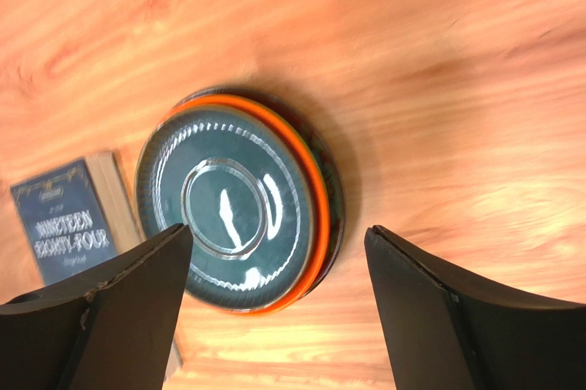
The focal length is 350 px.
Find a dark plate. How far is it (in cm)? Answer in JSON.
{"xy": [222, 178], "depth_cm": 21.9}
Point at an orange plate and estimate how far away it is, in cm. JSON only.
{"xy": [231, 101], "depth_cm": 21.1}
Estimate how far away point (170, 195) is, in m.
0.242
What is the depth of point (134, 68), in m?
0.276
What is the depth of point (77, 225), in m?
0.316
